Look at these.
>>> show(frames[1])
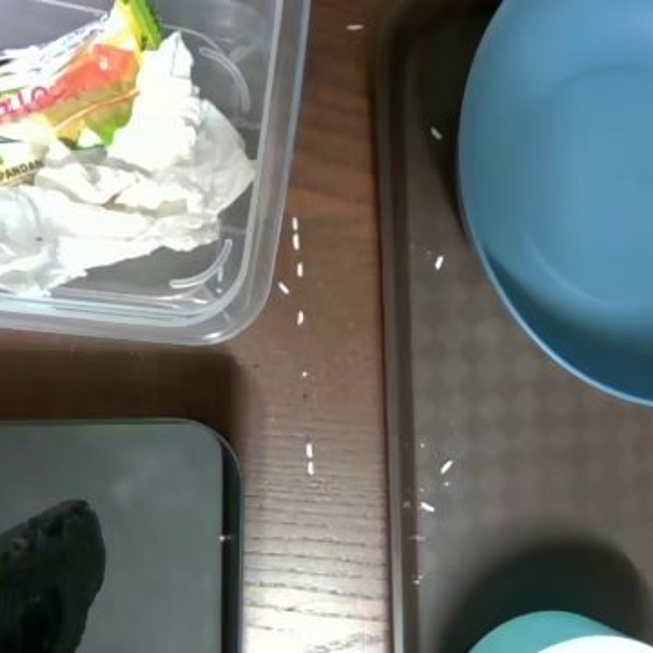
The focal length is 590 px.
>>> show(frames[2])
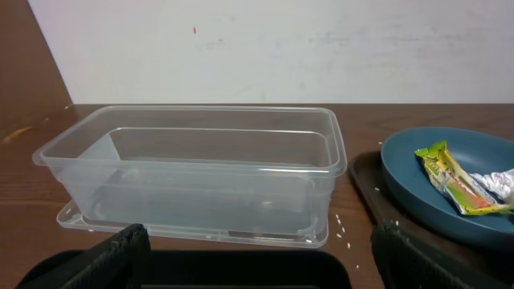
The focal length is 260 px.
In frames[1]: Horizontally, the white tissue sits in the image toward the left.
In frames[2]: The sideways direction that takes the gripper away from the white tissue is left.
